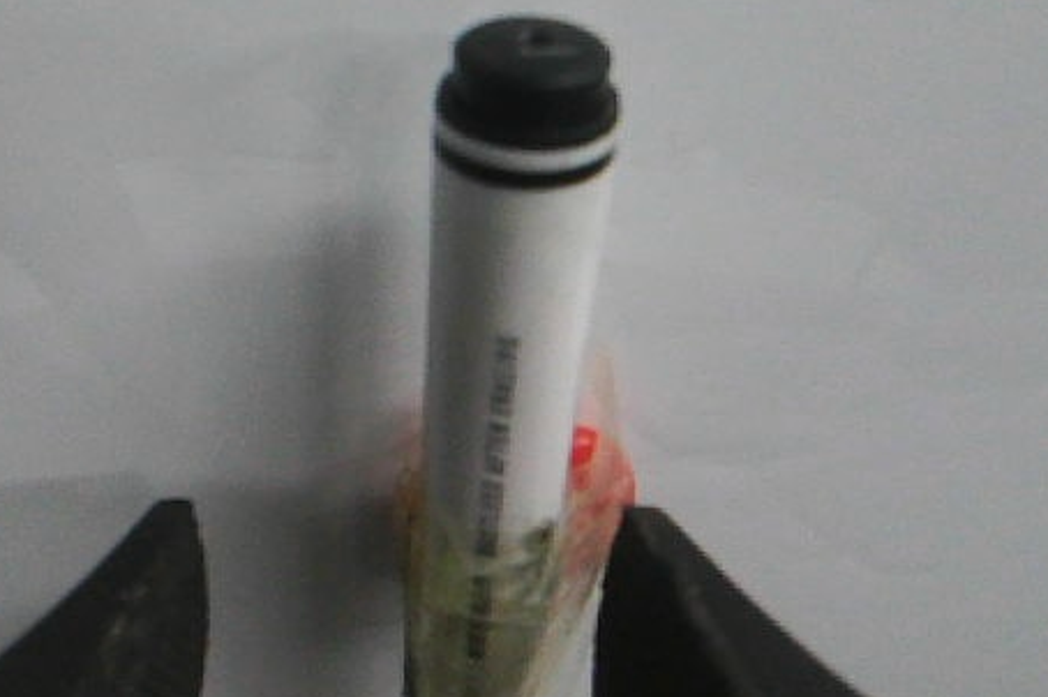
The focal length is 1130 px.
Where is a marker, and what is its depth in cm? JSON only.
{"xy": [527, 98], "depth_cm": 9.2}
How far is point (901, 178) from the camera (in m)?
0.130
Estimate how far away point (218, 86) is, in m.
0.103
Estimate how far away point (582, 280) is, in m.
0.106
